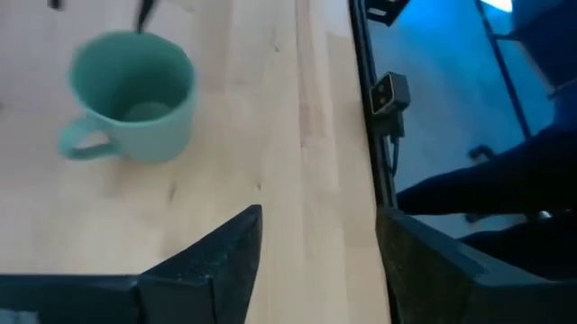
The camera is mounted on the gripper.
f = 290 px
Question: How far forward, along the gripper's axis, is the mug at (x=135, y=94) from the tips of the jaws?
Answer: 20.4 cm more.

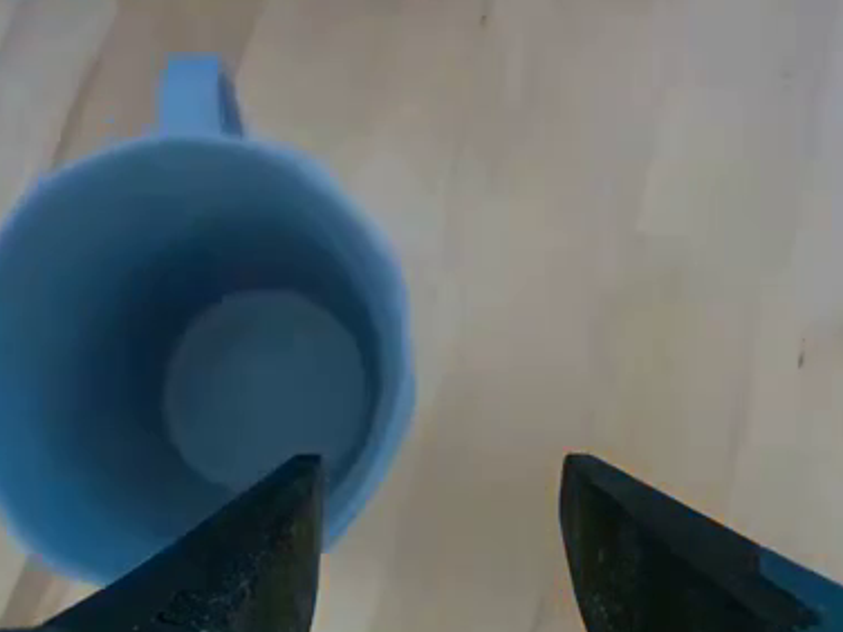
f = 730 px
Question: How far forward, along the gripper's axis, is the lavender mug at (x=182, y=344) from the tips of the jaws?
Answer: 12.1 cm more.

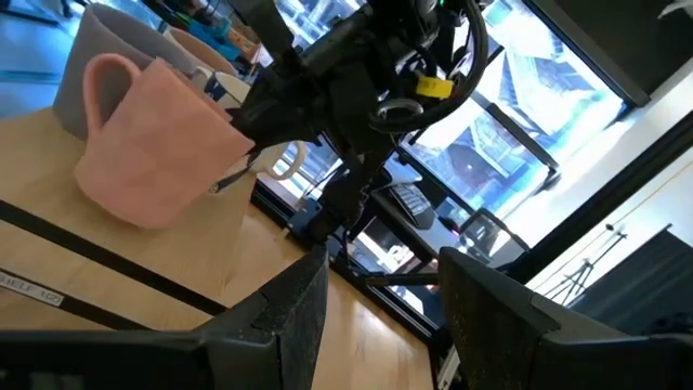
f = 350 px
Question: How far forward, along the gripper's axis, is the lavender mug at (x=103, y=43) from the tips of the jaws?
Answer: 19.5 cm more.

